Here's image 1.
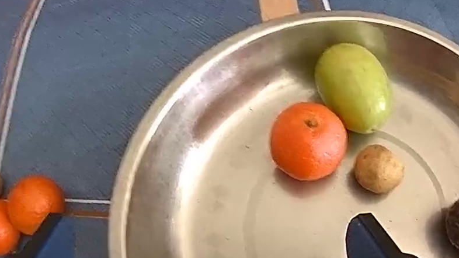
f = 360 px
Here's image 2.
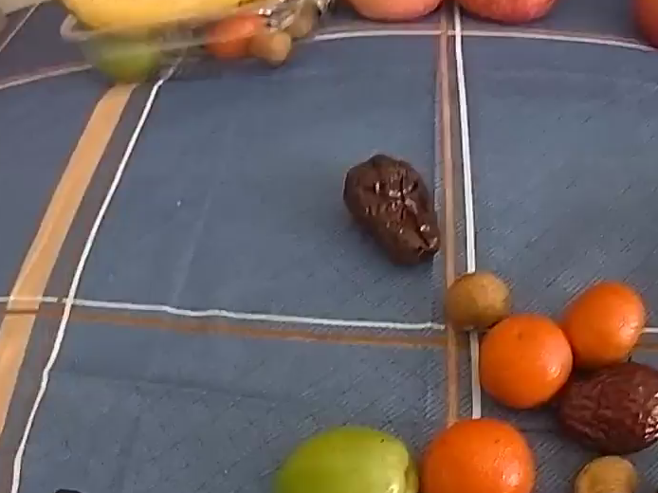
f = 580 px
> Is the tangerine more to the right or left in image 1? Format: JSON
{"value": "right"}
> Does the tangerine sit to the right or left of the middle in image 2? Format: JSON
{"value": "right"}
